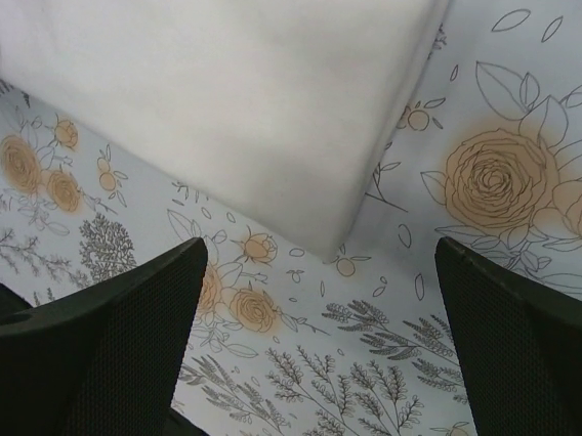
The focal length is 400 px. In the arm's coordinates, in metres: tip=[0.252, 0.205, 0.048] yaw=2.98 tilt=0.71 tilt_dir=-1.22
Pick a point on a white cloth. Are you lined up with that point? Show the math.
White cloth: at (249, 68)
Spot straight below the gripper: (349, 220)
Offset right in the picture ≈ -0.039 m
Offset up in the picture ≈ 0.065 m
Picture right, in the arm's axes = (cos(yaw), sin(yaw)) = (cos(2.98), sin(2.98)) = (-0.987, 0.161)
Picture up, in the arm's axes = (-sin(yaw), cos(yaw)) = (-0.161, -0.987)
Move = offset right × picture right + offset up × picture up = -0.039 × (-0.987, 0.161) + 0.065 × (-0.161, -0.987) = (0.028, -0.070) m
New position = tip + move = (0.252, 0.205) + (0.028, -0.070) = (0.280, 0.135) m
Distance to move = √(0.028² + (-0.070)²) = 0.075 m
Lined up (within 0.02 m)? 0.075 ≥ 0.02, so no
